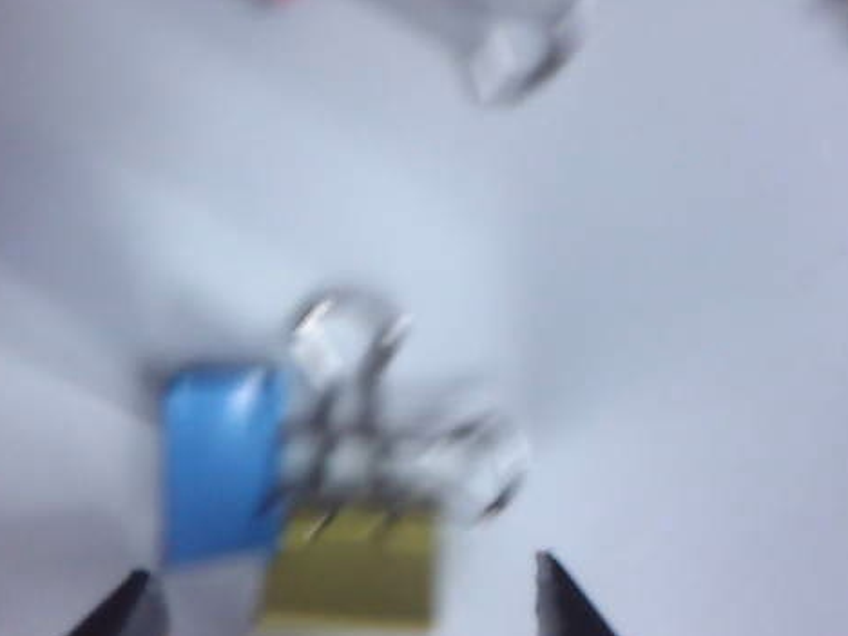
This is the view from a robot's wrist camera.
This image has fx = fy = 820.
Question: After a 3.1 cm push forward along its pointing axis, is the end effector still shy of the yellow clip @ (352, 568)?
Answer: no

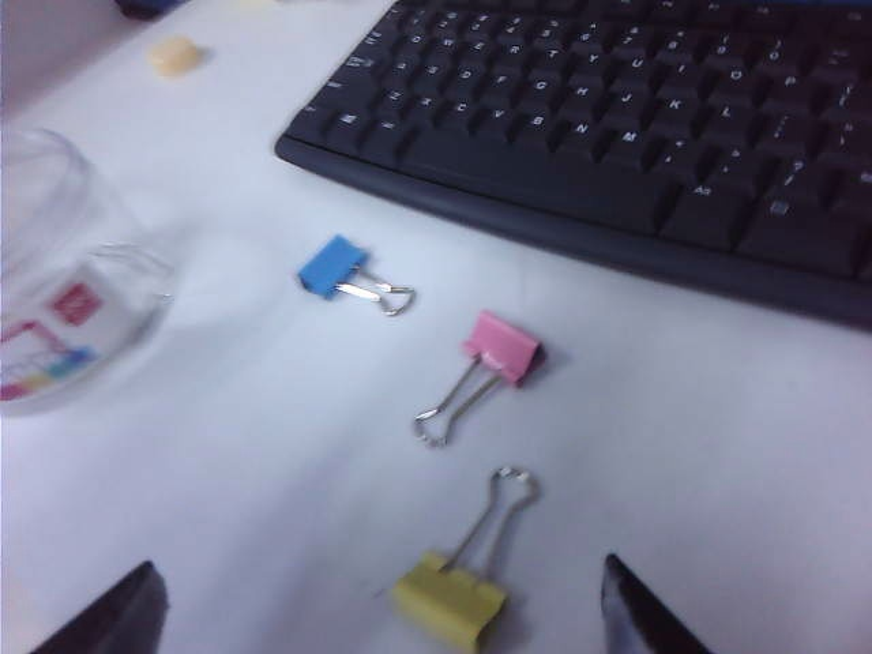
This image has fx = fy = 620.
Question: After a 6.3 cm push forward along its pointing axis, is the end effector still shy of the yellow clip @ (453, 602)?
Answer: no

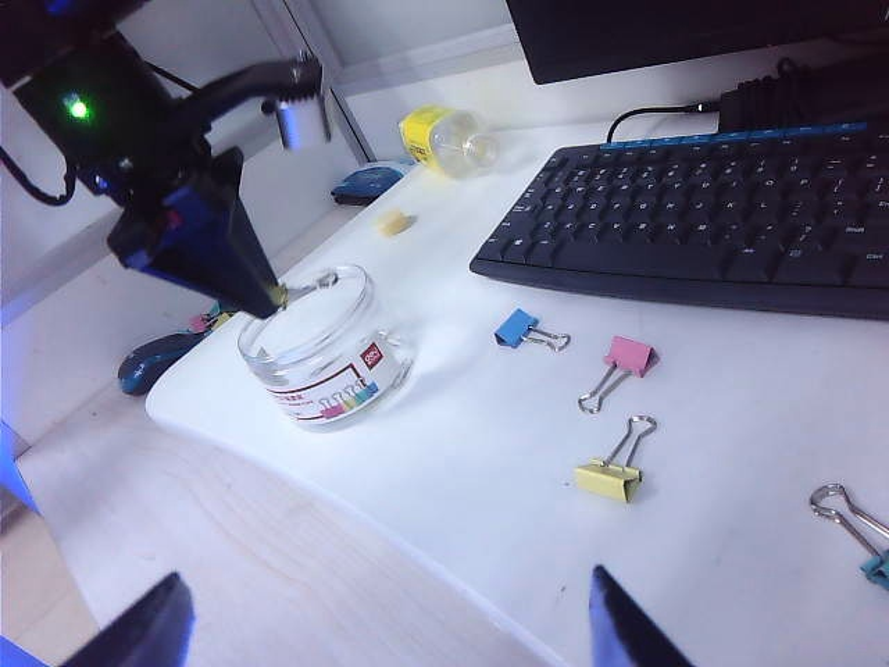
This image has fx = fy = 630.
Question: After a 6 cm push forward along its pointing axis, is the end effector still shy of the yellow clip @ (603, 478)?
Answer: yes

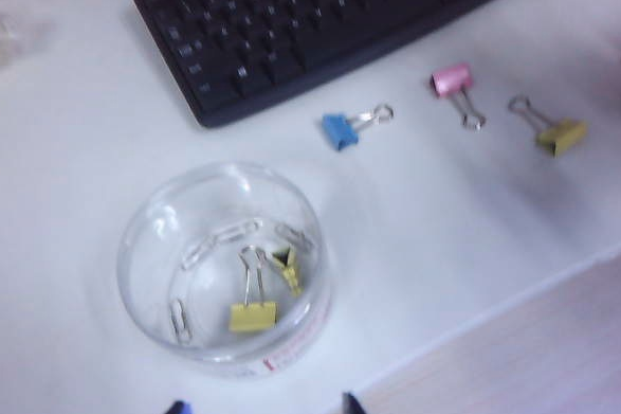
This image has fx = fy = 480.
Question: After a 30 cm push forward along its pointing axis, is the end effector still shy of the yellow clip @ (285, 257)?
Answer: no

